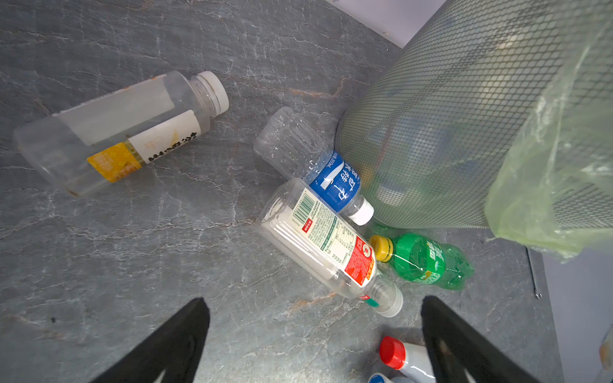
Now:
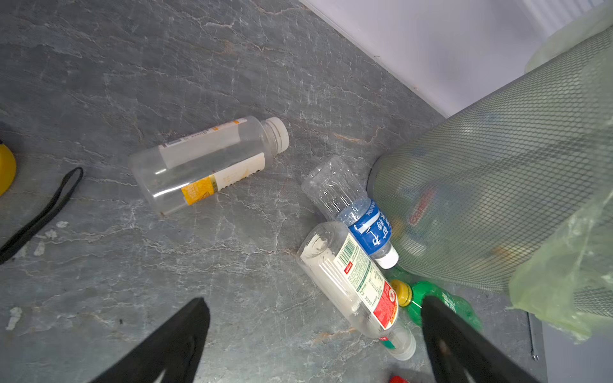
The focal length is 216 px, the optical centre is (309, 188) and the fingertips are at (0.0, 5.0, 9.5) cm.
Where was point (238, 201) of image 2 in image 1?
[182, 174]
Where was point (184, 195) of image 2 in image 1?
[95, 167]
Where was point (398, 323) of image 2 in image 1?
[384, 281]
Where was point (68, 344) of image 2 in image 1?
out of view
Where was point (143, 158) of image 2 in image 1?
[32, 131]
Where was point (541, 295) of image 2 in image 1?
[517, 213]
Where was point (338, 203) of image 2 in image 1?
[293, 159]
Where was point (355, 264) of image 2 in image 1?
[315, 221]
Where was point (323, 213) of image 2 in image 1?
[284, 175]
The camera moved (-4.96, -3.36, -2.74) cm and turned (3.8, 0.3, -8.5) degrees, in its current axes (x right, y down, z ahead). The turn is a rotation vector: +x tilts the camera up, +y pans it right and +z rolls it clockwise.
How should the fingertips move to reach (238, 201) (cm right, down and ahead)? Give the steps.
Same point in image 1: (182, 174)
Lens distortion: small
Without the rotation = (182, 174) rotated by (-3.8, -0.3, 8.5) degrees = (184, 170)
Disparity in x = 184 - 238 = -54 px
Pixels from centre = 184 - 309 = -125 px
Depth = (focal length × move right - pixels from centre × move ahead) / disparity = (216 × (-4.96) - (-125) × (-2.74)) / (-54) = (-1071.36 - 342.5) / (-54) = -1413.86 / (-54) = 26.2 cm
Right of the camera = (x - centre x) × depth / focal length = (238 - 309) × 26.2 / 216 = -8.6 cm
Down from the camera = (y - centre y) × depth / focal length = (201 - 188) × 26.2 / 216 = 1.6 cm
Offset = (right, down, depth) - fingertips = (-8.6, 1.6, 26.2) - (0.0, 5.0, 9.5) = (-8.6, -3.4, 16.7) cm
If I closed now, would that point be between the fingertips? no
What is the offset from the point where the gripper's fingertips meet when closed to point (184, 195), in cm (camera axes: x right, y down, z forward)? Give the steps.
Same point in image 1: (95, 167)
Lens distortion: small
Without the rotation = (95, 167) rotated by (-3.8, -0.3, 8.5) degrees = (99, 150)
Disparity in x = 99 - 184 = -85 px
Pixels from centre = 99 - 309 = -210 px
Depth = (focal length × move right - pixels from centre × move ahead) / disparity = (216 × (-4.96) - (-210) × (-2.74)) / (-85) = (-1071.36 - 575.4) / (-85) = -1646.76 / (-85) = 19.4 cm
Right of the camera = (x - centre x) × depth / focal length = (184 - 309) × 19.4 / 216 = -11.2 cm
Down from the camera = (y - centre y) × depth / focal length = (195 - 188) × 19.4 / 216 = 0.6 cm
Offset = (right, down, depth) - fingertips = (-11.2, 0.6, 19.4) - (0.0, 5.0, 9.5) = (-11.2, -4.4, 9.9) cm
If I closed now, would that point be between the fingertips? no
